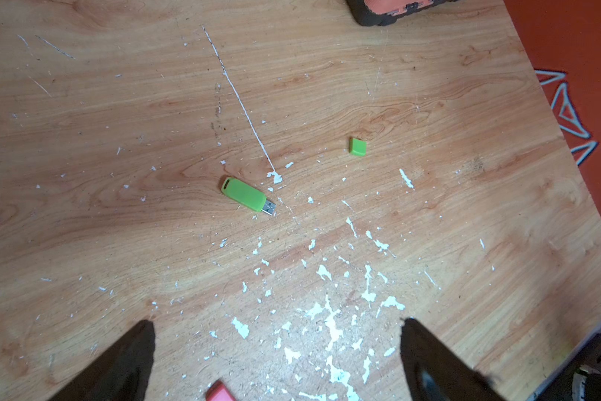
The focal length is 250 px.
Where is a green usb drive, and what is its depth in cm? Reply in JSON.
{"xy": [235, 189], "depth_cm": 24.2}
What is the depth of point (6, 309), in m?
0.182
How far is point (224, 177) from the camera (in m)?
0.249
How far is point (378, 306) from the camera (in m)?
0.273
